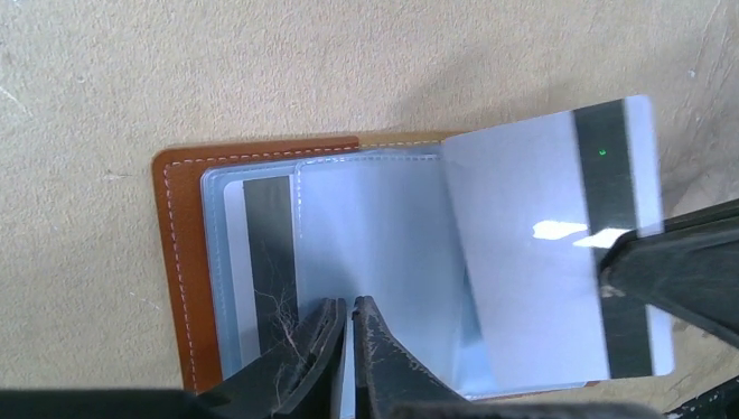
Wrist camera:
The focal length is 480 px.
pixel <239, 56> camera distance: 13 centimetres.
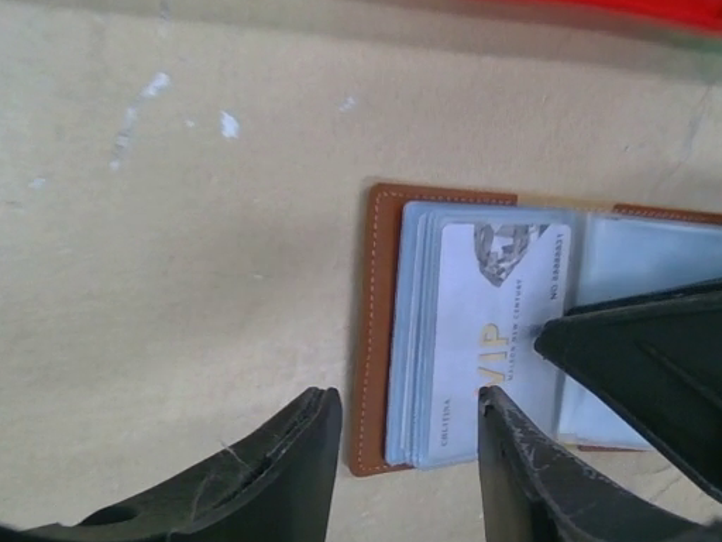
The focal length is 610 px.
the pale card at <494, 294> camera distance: 21 centimetres.
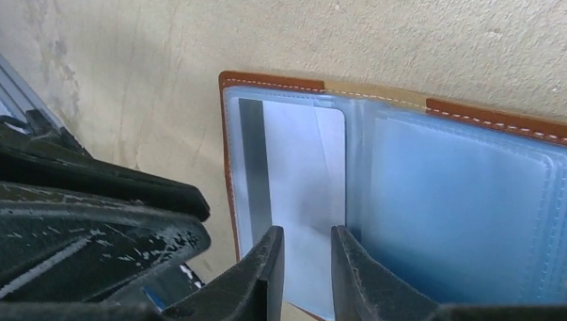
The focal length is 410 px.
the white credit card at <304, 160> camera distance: 15 centimetres.
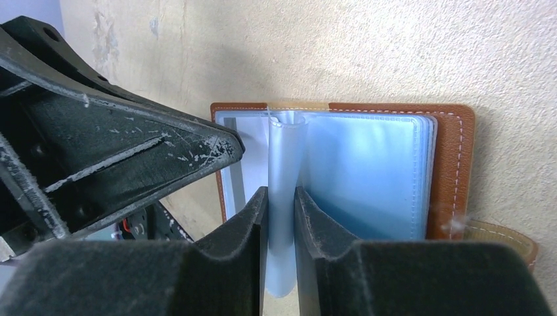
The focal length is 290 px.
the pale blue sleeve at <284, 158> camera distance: 14 centimetres.
